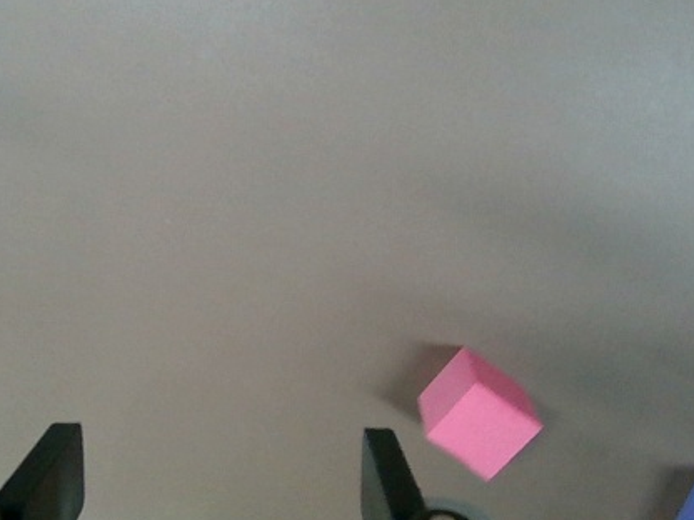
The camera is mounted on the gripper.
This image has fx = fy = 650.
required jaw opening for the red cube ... 8 cm
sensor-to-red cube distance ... 47 cm
